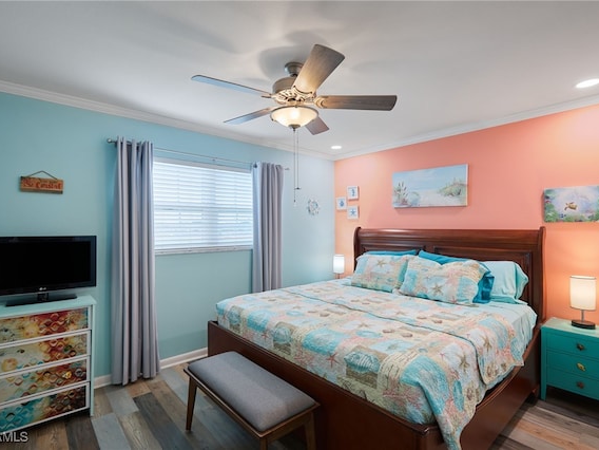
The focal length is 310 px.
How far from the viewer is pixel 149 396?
2695mm

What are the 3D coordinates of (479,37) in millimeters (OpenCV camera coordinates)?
(1061, -1106, 1882)

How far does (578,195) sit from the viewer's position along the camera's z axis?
9.34 feet

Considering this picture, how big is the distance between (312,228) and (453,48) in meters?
3.08

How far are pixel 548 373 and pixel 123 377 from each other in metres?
3.71

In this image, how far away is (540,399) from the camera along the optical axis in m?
2.72

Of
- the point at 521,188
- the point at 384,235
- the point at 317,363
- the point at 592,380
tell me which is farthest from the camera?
the point at 384,235

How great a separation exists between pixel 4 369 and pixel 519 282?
164 inches

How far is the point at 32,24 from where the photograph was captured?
5.63 feet

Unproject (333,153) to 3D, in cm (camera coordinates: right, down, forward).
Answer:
(52, -109, 483)

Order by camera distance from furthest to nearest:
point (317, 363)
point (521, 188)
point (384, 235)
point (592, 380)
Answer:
1. point (384, 235)
2. point (521, 188)
3. point (592, 380)
4. point (317, 363)

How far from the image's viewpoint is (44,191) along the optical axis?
2.59m

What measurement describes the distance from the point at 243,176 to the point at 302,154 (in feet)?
3.55

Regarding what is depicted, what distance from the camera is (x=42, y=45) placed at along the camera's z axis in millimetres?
1912

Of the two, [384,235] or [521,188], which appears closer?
[521,188]

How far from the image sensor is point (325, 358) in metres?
1.86

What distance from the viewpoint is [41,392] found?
87.7 inches

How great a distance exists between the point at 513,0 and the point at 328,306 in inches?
88.7

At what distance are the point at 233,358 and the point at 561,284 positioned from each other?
3004 mm

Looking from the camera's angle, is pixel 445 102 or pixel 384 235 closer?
pixel 445 102

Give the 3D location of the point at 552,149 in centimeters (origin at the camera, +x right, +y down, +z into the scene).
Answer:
(236, -71, 300)

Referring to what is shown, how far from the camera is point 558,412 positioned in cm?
253

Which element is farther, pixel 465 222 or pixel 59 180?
pixel 465 222
